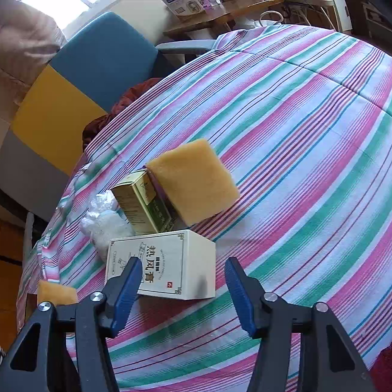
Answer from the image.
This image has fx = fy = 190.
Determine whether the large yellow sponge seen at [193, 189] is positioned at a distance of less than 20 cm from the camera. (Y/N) Y
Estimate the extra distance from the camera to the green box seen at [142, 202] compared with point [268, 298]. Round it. 9 cm
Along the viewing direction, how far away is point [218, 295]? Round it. 15 cm
